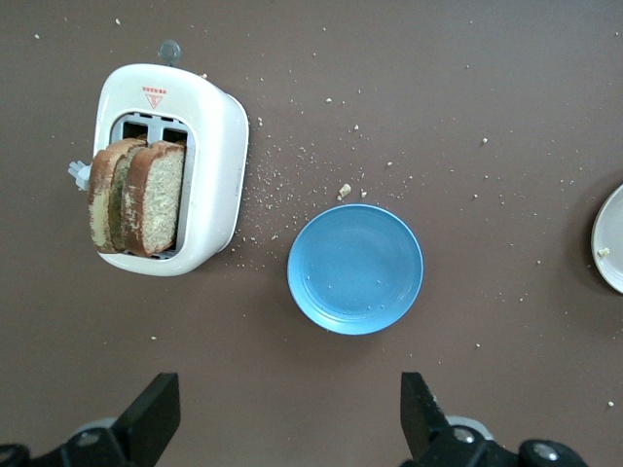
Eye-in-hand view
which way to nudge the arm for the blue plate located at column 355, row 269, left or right Right.
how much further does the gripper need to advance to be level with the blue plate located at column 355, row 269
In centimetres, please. 40.2 cm.
